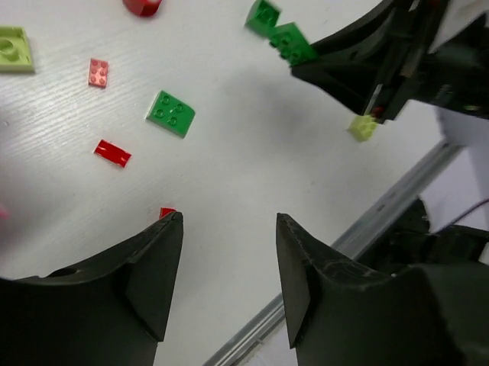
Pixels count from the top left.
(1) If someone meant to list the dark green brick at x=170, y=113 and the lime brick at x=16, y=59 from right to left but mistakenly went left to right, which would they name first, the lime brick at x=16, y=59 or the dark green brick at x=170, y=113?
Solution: The lime brick.
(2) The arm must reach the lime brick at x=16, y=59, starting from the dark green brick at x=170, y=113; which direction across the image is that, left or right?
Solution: Left.
